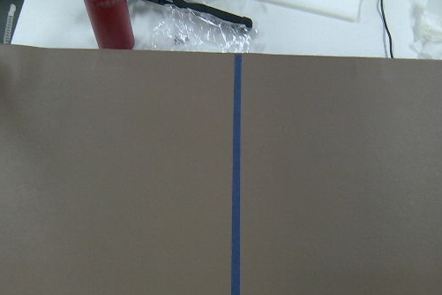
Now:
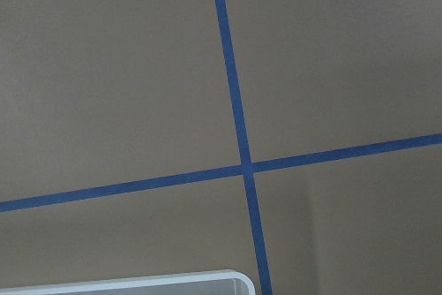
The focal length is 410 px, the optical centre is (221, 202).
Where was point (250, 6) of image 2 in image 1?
[257, 205]
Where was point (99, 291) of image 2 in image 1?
out of view
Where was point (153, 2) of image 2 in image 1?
[180, 187]
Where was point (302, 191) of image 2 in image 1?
out of view
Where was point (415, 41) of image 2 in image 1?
[390, 258]
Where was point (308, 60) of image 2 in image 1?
[300, 257]
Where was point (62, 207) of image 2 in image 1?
out of view
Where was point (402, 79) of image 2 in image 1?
[378, 288]
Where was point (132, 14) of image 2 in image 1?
[161, 194]
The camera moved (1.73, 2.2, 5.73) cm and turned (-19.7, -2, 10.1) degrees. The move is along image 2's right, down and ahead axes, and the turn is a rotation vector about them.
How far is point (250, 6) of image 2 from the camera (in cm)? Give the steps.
Same point in image 1: (257, 205)
Lens distortion: small
Corrected for the turn = (257, 205) rotated by (19.7, 2, -10.1) degrees = (261, 51)
Parallax in y = 51 - 6 = 45 px
Pixels from centre = 51 - 202 = -151 px
Depth = (focal length × move down - pixels from centre × move ahead) / parallax = (410 × 2.2 - (-151) × 5.73) / 45 = (902 - (-865.23)) / 45 = 1767.23 / 45 = 39.3 cm
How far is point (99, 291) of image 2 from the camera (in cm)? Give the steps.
Same point in image 1: out of view, so can't triangulate
Depth by eye ≈ 39.5 cm
